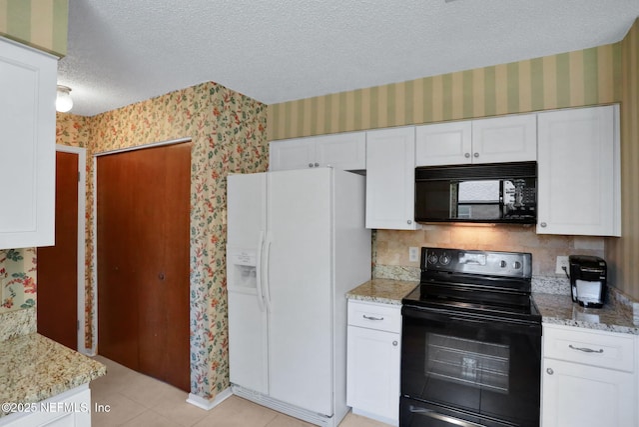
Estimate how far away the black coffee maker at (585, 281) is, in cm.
197.3
